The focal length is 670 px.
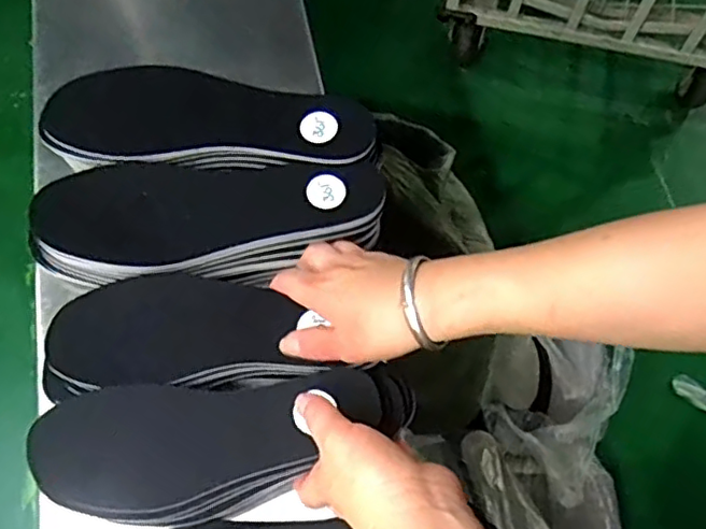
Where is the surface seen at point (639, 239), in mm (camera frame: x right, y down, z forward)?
(143, -13, 333)

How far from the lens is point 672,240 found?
1.065 ft

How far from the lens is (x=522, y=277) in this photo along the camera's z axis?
34.4 cm

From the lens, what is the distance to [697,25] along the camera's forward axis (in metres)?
1.441

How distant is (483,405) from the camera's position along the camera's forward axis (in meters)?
1.024

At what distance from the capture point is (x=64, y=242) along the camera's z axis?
48.3 cm

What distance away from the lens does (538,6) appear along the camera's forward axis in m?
1.447

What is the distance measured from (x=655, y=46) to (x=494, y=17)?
355 millimetres

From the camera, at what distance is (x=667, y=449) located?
3.966 feet

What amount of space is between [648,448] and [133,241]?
3.545 feet

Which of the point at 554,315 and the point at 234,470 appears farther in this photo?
the point at 234,470

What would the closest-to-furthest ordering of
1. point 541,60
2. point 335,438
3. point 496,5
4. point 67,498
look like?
point 335,438, point 67,498, point 496,5, point 541,60

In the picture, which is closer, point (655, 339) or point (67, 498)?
point (655, 339)

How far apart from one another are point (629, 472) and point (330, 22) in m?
1.263

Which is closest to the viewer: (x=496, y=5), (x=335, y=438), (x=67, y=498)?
(x=335, y=438)

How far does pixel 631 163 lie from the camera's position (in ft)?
4.959

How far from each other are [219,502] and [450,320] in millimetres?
180

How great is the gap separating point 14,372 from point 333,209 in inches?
10.61

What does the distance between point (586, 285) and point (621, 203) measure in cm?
130.1

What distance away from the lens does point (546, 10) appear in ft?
4.747

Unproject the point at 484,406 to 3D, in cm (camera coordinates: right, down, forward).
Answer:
(20.2, 21.9, 102.4)

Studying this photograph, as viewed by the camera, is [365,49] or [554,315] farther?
[365,49]

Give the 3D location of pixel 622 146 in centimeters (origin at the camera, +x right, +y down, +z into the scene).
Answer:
(62.2, -27.2, 153.9)
